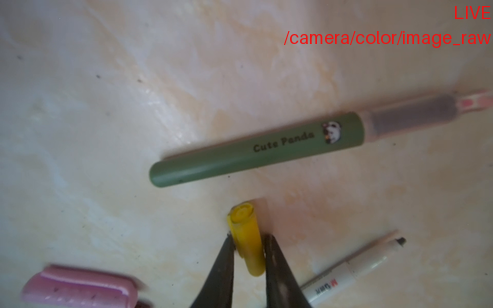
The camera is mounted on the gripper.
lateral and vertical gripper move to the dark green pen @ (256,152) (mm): 4 to the right / 58 up
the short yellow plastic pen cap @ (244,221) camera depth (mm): 77
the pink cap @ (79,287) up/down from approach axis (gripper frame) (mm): 28 down
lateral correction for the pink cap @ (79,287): left
